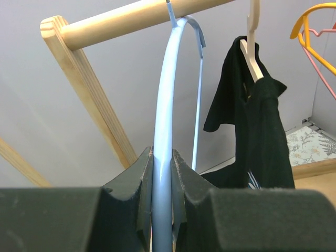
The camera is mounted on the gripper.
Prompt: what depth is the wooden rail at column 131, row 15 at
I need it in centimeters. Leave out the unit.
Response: 21.9

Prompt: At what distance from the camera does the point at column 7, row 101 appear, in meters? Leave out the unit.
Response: 0.431

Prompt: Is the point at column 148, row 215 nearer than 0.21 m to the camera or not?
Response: yes

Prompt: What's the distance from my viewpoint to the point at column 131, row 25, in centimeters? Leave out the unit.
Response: 22.6

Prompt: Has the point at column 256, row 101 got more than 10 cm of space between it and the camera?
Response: yes

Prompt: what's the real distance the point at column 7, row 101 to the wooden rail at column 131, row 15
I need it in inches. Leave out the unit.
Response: 14.6

